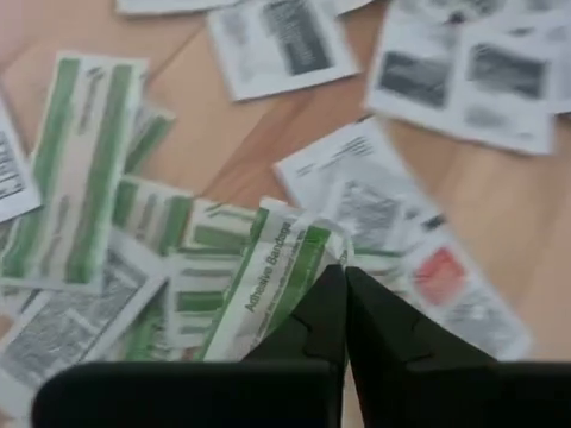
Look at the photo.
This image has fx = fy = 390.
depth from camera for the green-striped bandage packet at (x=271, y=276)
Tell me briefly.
I'd say 14.4 centimeters.
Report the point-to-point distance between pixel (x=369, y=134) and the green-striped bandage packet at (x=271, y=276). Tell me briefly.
About 7.2 centimeters apart.
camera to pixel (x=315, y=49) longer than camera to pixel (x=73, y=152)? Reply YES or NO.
YES.
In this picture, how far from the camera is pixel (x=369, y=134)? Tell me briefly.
Approximately 16.3 centimeters.
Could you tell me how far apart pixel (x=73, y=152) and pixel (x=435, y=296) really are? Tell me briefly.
It's about 15.0 centimeters.
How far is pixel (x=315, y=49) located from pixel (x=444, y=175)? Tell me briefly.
About 7.9 centimeters, straight-line.
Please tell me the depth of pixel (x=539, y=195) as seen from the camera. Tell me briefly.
Depth: 16.7 centimeters.
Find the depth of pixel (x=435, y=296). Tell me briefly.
Pixel (x=435, y=296) sits about 15.1 centimeters away.
